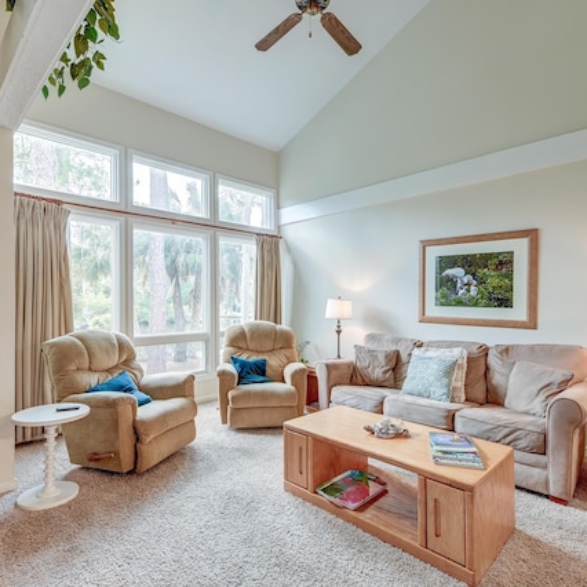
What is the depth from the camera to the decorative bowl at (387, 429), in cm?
244.1
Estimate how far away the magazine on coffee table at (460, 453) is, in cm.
211.9
